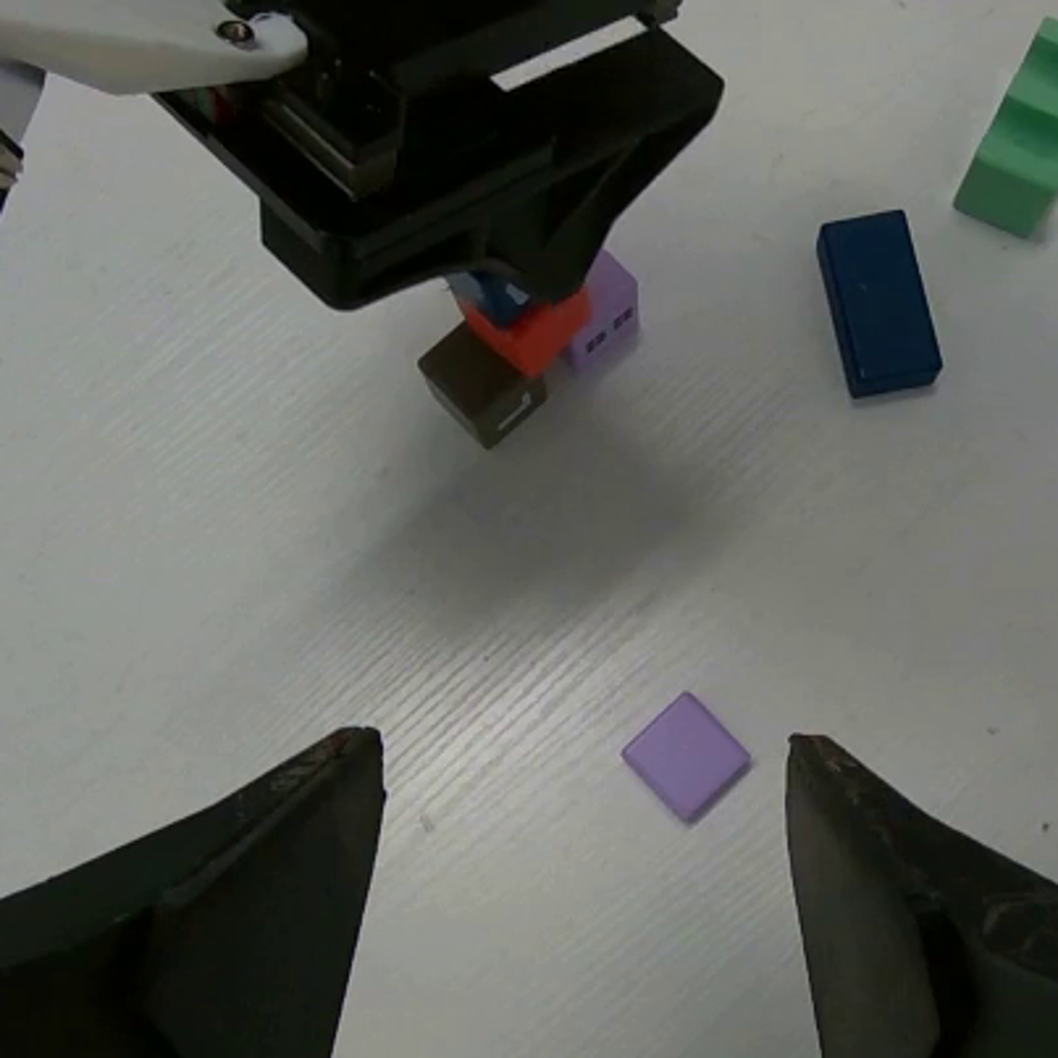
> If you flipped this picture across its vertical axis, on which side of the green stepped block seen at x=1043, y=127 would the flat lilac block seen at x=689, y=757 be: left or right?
right
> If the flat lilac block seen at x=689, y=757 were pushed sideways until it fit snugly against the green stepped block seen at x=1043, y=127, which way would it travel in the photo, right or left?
right
